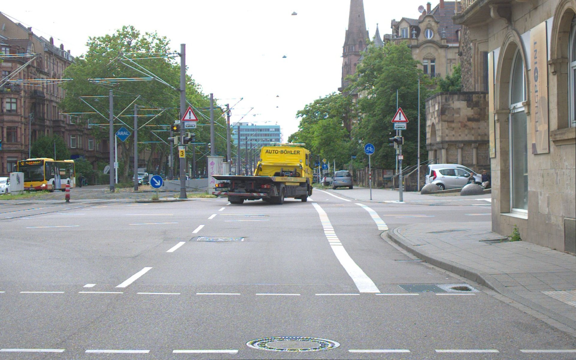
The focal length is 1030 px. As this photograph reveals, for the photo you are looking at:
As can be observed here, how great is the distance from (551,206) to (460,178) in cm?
4671

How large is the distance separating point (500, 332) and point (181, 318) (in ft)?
10.2

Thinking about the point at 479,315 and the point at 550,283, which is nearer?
the point at 479,315

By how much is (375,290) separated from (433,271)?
119 inches

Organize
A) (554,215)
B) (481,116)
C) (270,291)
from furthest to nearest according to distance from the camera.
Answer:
(481,116) > (554,215) > (270,291)

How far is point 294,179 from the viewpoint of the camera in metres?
44.7

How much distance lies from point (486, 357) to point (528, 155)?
1345 cm

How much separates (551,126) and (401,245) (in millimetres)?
5205

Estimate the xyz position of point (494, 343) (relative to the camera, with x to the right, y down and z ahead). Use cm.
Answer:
(178, 142, 877)

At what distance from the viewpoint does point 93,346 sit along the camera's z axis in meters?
8.53

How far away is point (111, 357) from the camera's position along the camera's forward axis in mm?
8087

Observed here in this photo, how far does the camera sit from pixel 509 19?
19.9 m

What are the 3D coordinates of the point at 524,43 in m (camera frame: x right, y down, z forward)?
(4.57, -2.53, 19.67)

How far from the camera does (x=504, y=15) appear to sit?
19.8 metres

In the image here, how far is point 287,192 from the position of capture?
145ft

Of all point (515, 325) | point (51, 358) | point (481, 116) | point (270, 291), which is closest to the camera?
point (51, 358)

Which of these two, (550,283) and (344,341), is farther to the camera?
(550,283)

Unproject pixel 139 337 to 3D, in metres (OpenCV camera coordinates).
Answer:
(-1.28, 1.40, 9.01)

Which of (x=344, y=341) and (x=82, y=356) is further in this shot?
(x=344, y=341)

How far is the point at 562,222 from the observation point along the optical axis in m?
17.0

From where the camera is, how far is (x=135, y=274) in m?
14.5

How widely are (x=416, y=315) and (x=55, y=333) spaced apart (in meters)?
3.65

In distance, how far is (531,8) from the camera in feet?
61.9
